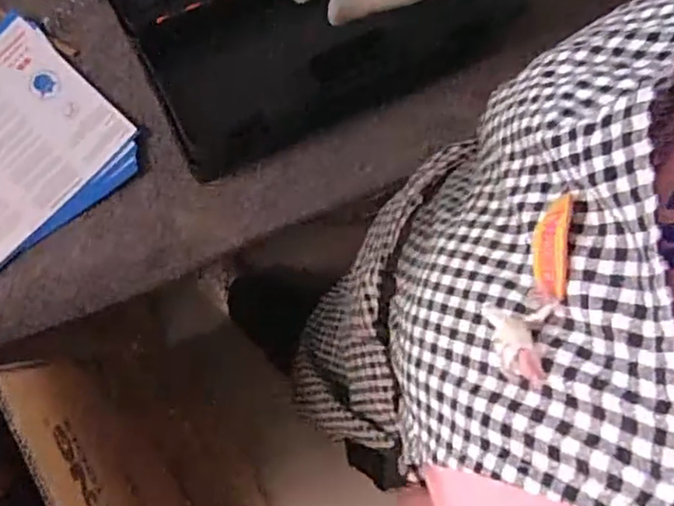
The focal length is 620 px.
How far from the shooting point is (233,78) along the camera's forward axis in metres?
0.59

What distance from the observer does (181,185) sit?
0.60 m

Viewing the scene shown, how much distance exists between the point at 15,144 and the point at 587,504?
0.57 metres

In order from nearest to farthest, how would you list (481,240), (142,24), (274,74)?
(481,240)
(142,24)
(274,74)

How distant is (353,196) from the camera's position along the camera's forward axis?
2.117ft

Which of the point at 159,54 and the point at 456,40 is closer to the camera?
the point at 159,54

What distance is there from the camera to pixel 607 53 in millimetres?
294

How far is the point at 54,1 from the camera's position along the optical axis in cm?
60.6

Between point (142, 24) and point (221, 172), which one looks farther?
point (221, 172)

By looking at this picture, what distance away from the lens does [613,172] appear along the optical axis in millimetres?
224

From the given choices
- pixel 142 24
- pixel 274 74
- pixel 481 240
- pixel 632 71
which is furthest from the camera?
pixel 274 74

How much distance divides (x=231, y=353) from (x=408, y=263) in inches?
44.10

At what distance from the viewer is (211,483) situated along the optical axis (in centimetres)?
84.7

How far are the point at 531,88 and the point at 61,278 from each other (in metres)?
0.45

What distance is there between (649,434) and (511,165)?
0.453ft

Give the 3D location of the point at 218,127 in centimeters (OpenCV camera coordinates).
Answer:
(-12.0, -12.6, 60.1)

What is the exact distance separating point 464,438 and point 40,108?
0.52 meters

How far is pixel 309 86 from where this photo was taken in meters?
0.61

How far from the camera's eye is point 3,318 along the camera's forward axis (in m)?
0.57

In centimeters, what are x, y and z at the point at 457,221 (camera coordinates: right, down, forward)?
(6.0, -1.8, 33.8)

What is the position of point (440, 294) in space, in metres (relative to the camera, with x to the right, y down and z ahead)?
(0.046, 0.017, 0.304)

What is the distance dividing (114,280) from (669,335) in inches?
19.68

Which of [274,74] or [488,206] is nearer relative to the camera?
[488,206]
